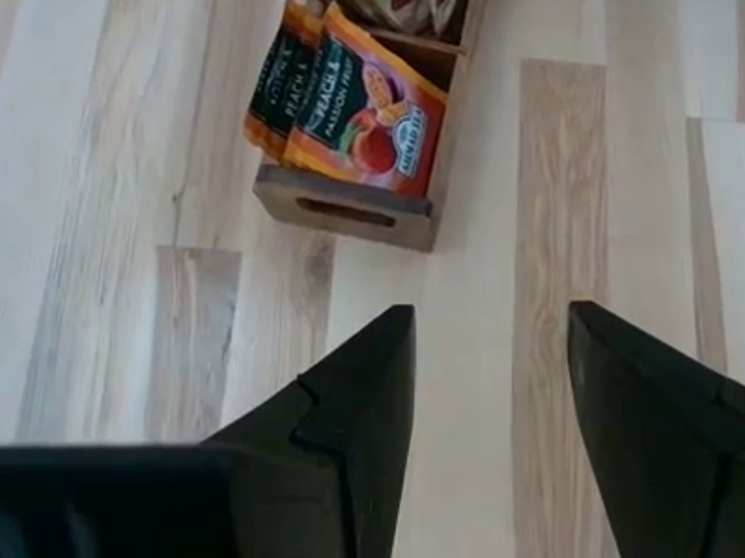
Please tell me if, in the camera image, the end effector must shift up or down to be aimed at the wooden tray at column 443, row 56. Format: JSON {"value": "up"}
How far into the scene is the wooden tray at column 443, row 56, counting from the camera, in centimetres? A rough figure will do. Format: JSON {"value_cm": 27}
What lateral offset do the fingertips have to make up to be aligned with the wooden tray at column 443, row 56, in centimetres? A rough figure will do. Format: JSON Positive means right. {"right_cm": -1}
